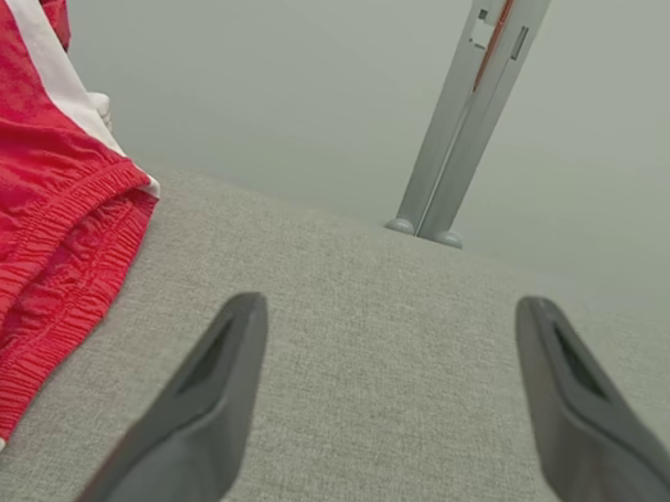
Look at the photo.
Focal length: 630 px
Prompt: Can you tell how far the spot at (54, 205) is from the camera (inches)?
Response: 12.2

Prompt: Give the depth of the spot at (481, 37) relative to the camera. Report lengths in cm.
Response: 69.6

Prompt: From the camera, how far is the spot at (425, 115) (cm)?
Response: 74.1

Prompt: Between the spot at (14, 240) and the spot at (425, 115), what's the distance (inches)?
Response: 21.1

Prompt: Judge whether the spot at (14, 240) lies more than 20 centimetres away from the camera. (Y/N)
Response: Y

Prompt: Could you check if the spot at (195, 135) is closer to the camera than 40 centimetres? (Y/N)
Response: N

